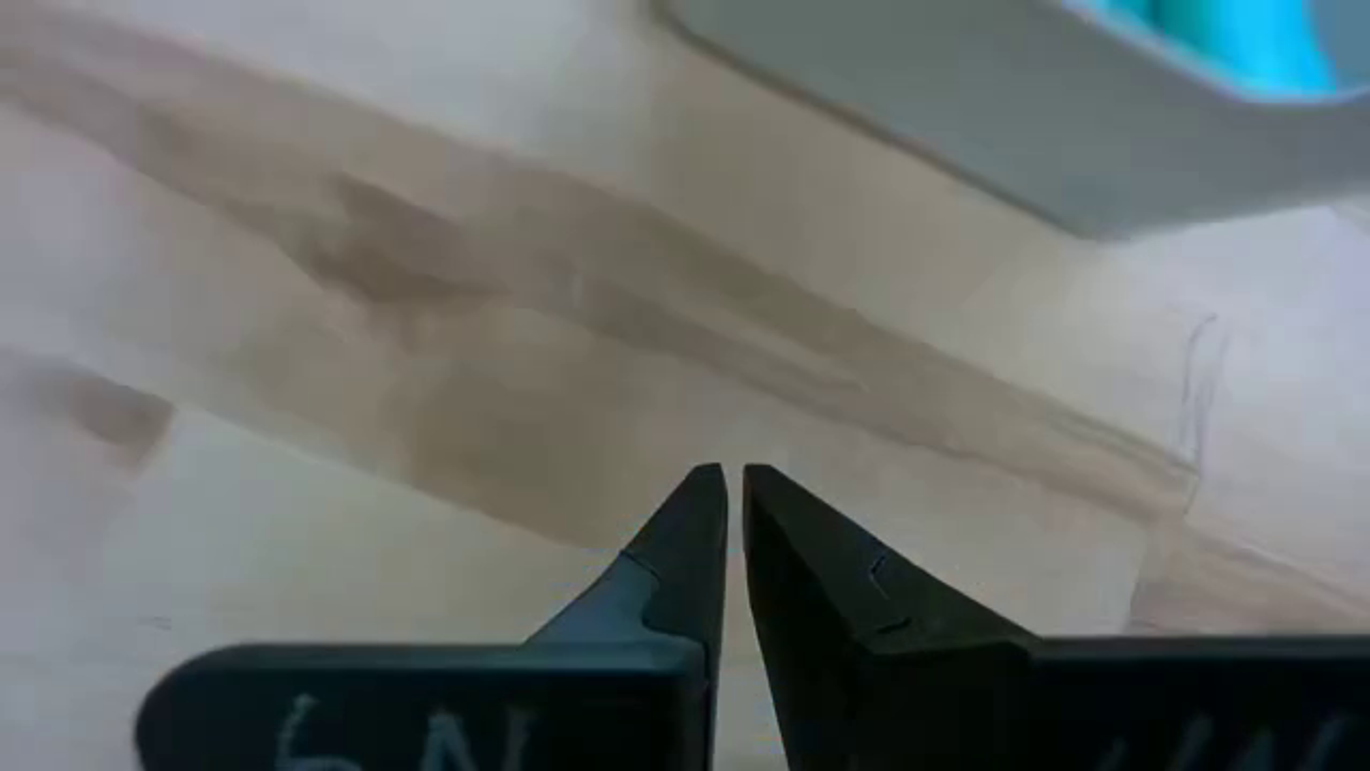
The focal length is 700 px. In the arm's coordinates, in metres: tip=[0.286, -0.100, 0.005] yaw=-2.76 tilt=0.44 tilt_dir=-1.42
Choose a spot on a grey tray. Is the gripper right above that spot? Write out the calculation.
Grey tray: at (1028, 108)
Where the gripper would land: (730, 489)
Offset right in the picture ≈ 0.041 m
Offset up in the picture ≈ 0.058 m
Picture right, in the arm's axes = (cos(yaw), sin(yaw)) = (cos(-2.76), sin(-2.76)) = (-0.928, -0.372)
Picture up, in the arm's axes = (-sin(yaw), cos(yaw)) = (0.372, -0.928)
Move = offset right × picture right + offset up × picture up = 0.041 × (-0.928, -0.372) + 0.058 × (0.372, -0.928) = (-0.016, -0.069) m
Goal = tip + move = (0.286, -0.100) + (-0.016, -0.069) = (0.270, -0.169) m
Length of the move = √((-0.016)² + (-0.069)²) = 0.071 m
Lined up (within 0.02 m)? 0.071 ≥ 0.02, so no
